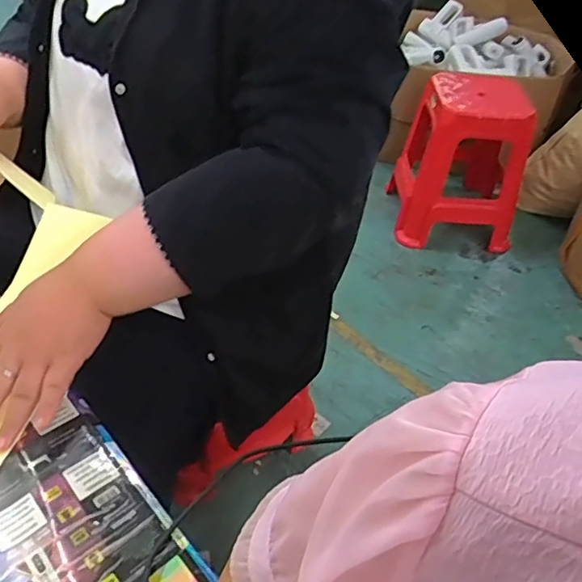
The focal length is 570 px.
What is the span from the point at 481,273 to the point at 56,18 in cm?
135.7

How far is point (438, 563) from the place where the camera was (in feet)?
0.725

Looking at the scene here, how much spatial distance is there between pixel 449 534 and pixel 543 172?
1.733m

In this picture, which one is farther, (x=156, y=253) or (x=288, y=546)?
(x=156, y=253)

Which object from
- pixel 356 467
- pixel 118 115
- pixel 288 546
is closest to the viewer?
pixel 356 467

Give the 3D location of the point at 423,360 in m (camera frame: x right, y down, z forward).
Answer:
(0.353, 0.186, 1.514)

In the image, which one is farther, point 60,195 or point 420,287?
point 420,287

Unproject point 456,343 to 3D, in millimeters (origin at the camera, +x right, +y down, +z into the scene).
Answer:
(449, 144, 1547)

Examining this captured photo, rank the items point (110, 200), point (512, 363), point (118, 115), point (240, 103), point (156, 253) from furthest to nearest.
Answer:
1. point (512, 363)
2. point (110, 200)
3. point (118, 115)
4. point (240, 103)
5. point (156, 253)

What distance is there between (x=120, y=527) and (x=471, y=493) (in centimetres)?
36.0

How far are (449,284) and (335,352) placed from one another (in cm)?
44.0

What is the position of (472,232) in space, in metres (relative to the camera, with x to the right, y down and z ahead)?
(0.553, -0.178, 1.735)

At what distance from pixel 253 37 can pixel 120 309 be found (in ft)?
0.953

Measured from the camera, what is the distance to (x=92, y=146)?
72.9 centimetres

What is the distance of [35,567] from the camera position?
1.471ft

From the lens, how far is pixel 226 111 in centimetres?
61.3

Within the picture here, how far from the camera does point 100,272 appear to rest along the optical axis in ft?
1.748

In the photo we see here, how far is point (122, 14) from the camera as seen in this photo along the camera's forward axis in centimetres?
63.4

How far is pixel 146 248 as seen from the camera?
0.528 metres

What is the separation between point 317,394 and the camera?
140.2 centimetres

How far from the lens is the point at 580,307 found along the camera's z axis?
5.371 feet

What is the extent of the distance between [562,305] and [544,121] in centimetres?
52.3

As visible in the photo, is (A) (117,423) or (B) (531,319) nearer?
(A) (117,423)
